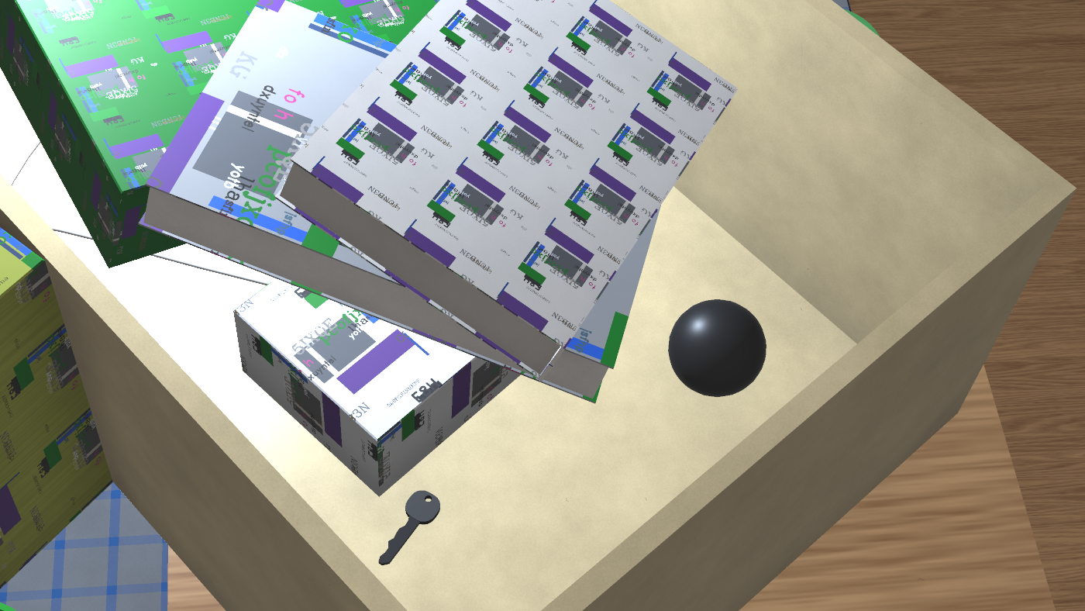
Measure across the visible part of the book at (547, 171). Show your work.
Physical size ≈ 15.2 cm
Endpoints: (384, 59), (640, 235)
Size in the image = √((640 − 384)² + (235 − 59)²) = 311 px
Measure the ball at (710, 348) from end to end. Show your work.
Physical size ≈ 5.6 cm
Endpoints: (668, 348), (766, 348)
Size in the image = 766 − 668 = 98 px
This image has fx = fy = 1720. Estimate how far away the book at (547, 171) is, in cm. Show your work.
Depth = focal length × physical size / size in the image = 1720 × 15.2 / 311 = 84.1 cm
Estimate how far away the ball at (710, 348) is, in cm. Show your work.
Depth = focal length × physical size / size in the image = 1720 × 5.6 / 98 = 98.3 cm
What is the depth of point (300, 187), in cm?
79.6
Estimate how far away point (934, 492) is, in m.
0.995
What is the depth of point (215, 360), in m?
1.009
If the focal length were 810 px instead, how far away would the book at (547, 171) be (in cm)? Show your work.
Depth = focal length × physical size / size in the image = 810 × 15.2 / 311 = 39.6 cm
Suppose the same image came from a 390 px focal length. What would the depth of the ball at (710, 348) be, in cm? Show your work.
Depth = focal length × physical size / size in the image = 390 × 5.6 / 98 = 22.3 cm
